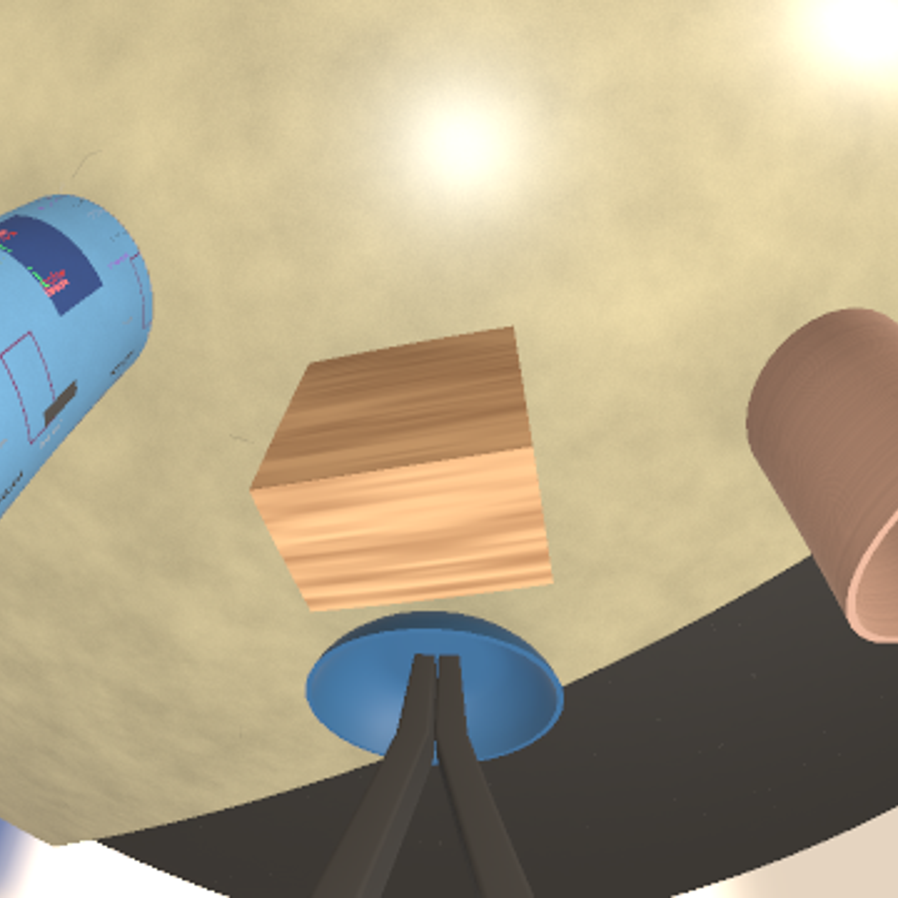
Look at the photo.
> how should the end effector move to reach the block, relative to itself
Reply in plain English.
Relative to the jaws and in their own frame, the block is 0.8 centimeters left, 2.8 centimeters up and 3.6 centimeters forward.
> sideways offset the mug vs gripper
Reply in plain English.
Laterally, the mug lies away from the gripper tips by 12.5 centimeters right.
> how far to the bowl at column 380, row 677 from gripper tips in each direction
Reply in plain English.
The displacement from the fingertips to the bowl in the end-effector frame is 4.4 centimeters left, 15.0 centimeters down and 11.2 centimeters forward.
